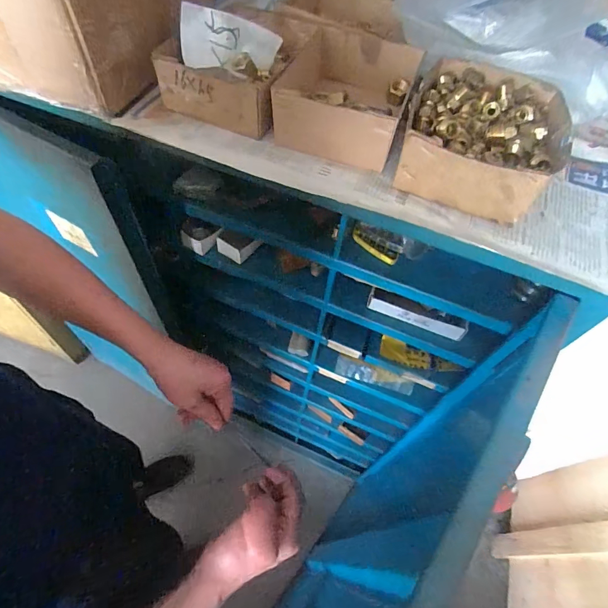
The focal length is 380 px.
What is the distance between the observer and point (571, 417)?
1030mm

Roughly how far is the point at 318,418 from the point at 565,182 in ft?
2.611

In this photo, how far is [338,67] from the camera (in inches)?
17.57

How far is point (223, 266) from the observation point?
0.598m

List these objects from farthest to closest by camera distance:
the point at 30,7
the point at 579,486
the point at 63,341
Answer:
the point at 63,341
the point at 579,486
the point at 30,7

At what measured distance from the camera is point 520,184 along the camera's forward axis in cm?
31.0

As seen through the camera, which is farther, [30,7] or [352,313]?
[352,313]

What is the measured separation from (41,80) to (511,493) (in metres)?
1.451

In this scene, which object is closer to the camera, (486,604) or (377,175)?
(377,175)

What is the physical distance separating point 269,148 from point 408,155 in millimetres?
139

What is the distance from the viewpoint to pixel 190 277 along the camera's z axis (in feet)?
2.074

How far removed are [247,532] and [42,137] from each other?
1.525 feet

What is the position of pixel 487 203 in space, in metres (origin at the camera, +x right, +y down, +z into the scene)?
(0.162, -0.088, 0.335)

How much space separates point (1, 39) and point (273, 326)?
0.530 m

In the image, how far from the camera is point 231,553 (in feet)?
1.122

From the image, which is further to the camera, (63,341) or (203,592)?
(63,341)

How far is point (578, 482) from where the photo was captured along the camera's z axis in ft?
3.311

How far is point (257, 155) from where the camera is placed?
0.378 metres

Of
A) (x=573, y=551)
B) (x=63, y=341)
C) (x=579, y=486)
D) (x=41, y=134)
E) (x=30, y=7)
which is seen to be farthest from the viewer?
(x=63, y=341)

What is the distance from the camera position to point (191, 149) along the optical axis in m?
0.375

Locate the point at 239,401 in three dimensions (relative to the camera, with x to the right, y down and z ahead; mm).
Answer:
(-198, 299, 1166)

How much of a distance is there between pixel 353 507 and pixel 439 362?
0.776 metres

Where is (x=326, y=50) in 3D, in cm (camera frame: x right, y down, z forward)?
(2.6, -28.8, 43.3)
